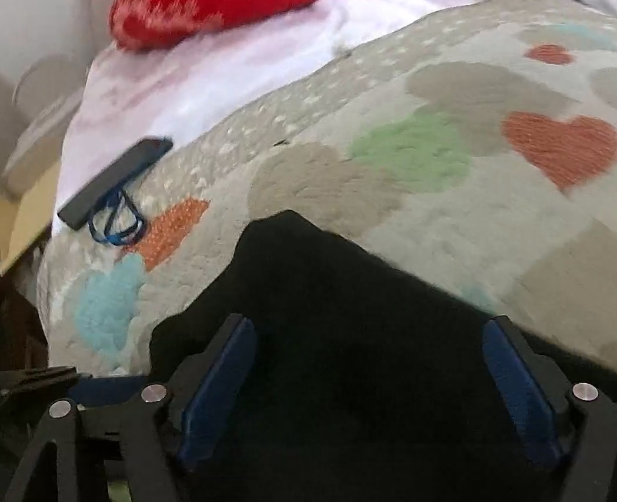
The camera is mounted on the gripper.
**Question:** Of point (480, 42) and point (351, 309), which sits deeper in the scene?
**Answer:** Point (480, 42).

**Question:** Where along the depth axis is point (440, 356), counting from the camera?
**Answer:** 13.6 cm.

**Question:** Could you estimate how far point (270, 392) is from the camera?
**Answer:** 15.8 cm.

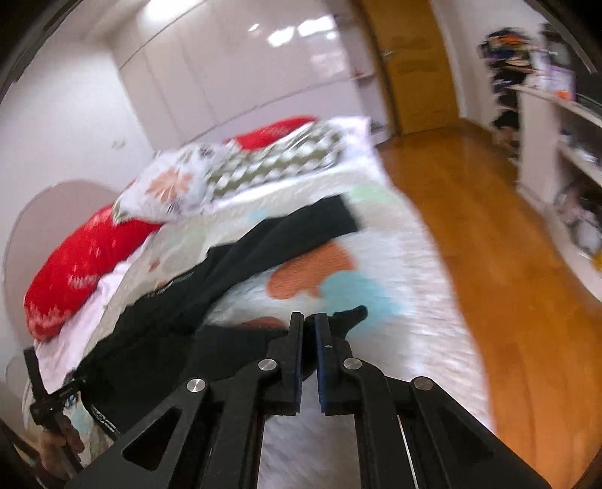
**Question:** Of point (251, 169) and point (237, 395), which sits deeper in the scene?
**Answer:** Point (251, 169).

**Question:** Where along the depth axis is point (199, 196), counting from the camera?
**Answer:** 70.1 cm.

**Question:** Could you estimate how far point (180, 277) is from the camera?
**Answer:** 39.9 cm.

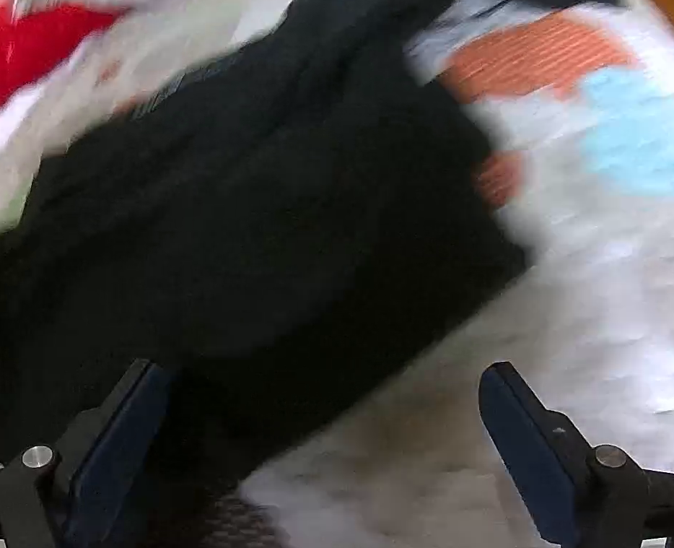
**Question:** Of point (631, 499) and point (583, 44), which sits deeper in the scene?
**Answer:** Point (583, 44).

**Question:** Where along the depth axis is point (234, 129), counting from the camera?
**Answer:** 24.2 cm.

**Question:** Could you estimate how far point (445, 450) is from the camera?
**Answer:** 13.2 cm.

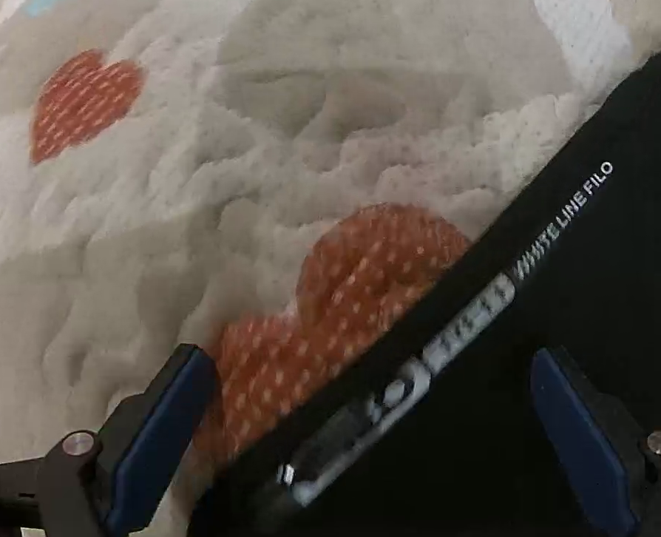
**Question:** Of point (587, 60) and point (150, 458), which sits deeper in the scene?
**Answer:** Point (587, 60).

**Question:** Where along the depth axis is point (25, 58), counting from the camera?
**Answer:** 14.3 cm.

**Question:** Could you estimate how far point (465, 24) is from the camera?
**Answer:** 14.3 cm.

